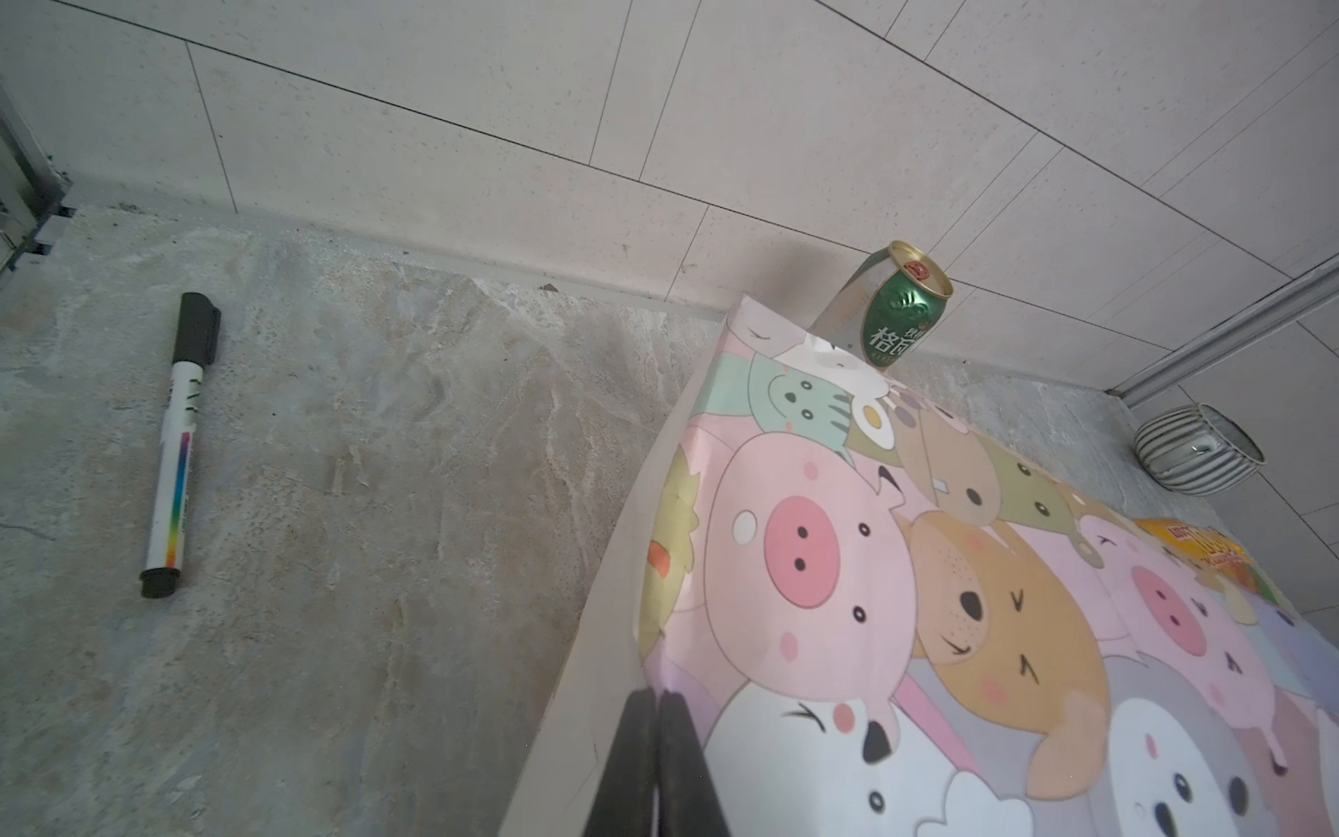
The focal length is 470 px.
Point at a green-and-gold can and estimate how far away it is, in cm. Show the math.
Position in the image: (890, 303)
Endpoints: (851, 278), (921, 335)
Span in pixels = √((921 − 851)² + (335 − 278)²) = 90 px
True span ≈ 6.2 cm
Distance from the camera = focal length × true span / span in pixels = 470 × 6.2 / 90 = 32.4 cm
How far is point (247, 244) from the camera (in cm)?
26.8
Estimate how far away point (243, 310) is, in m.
0.247
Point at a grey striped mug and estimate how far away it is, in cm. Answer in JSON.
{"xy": [1192, 448], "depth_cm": 53.4}
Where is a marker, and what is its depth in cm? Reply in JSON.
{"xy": [197, 321], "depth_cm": 22.5}
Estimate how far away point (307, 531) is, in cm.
20.5
